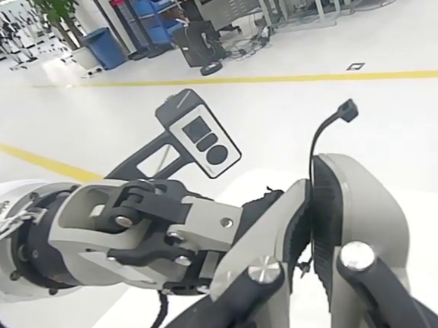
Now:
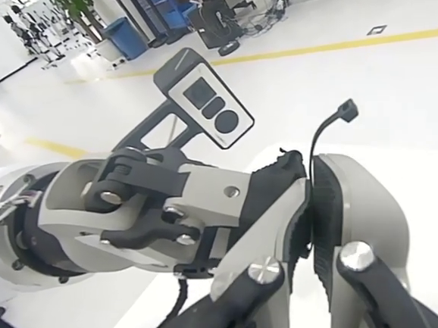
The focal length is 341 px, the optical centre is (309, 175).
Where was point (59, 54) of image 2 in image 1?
[31, 57]
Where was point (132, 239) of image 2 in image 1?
[136, 257]
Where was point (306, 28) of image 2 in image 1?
[288, 57]
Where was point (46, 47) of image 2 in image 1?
[17, 48]
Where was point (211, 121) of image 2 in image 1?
[203, 153]
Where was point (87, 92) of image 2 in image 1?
[57, 98]
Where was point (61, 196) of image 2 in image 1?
[70, 216]
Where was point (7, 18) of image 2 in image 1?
out of view
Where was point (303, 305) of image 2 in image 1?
hidden
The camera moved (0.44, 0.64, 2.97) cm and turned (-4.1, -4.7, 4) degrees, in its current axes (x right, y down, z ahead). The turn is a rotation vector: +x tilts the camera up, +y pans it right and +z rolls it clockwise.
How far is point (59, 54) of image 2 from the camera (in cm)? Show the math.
In image 1: (31, 57)
Lens distortion: small
Without the rotation = (31, 57) rotated by (4.1, 4.7, -4) degrees = (61, 55)
Shift in x = 61 − 59 = 2 px, too small to triangulate
Estimated depth ≈ 552.1 cm
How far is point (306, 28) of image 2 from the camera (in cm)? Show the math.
In image 1: (288, 57)
Lens distortion: small
Without the rotation = (288, 57) rotated by (4.1, 4.7, -4) degrees = (307, 30)
Shift in y = 30 − 28 = 2 px, too small to triangulate
Estimated depth ≈ 308.8 cm
